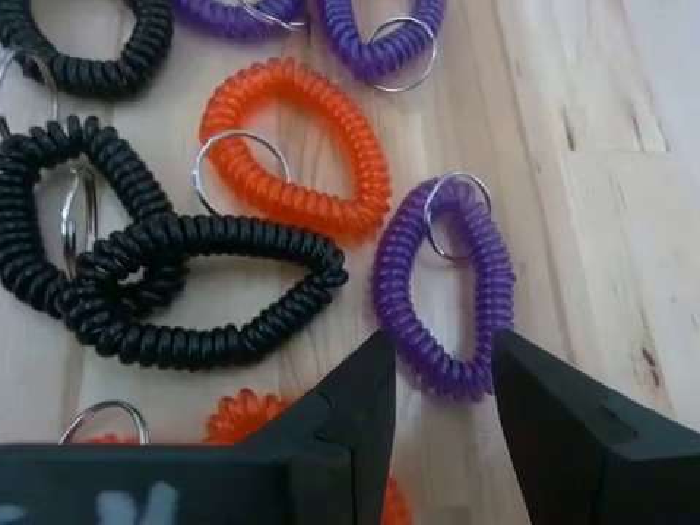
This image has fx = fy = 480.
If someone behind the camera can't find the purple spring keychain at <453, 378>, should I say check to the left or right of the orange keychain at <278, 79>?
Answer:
Right.
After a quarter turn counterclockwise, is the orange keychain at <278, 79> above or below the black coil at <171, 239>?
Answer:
Above.
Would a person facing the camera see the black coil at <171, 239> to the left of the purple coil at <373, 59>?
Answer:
No.
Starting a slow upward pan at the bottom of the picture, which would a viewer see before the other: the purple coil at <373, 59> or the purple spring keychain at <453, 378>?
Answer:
The purple spring keychain.
